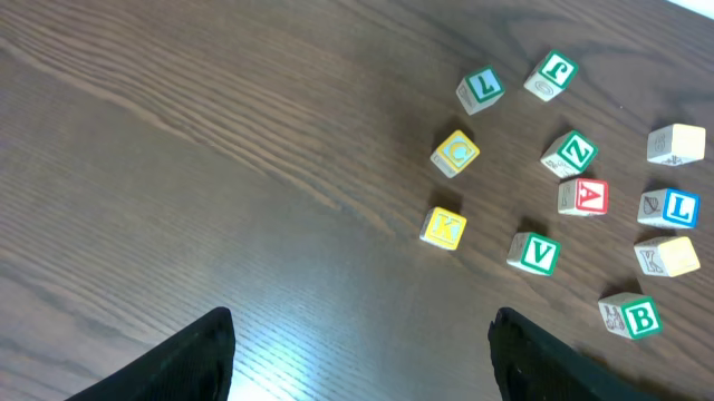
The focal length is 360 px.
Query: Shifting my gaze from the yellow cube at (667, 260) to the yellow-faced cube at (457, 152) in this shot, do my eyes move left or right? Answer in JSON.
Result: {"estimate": "left"}
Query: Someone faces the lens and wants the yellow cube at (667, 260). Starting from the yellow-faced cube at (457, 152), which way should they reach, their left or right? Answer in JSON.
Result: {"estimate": "left"}
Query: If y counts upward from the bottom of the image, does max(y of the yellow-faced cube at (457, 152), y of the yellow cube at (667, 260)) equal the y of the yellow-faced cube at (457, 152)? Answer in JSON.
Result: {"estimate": "yes"}
